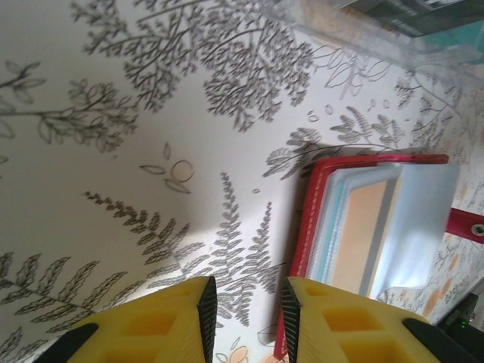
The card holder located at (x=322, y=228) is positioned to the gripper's right.
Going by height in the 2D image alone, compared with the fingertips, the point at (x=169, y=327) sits lower.
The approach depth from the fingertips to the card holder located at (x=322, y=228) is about 3.8 cm.
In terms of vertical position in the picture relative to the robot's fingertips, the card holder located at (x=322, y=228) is further up.
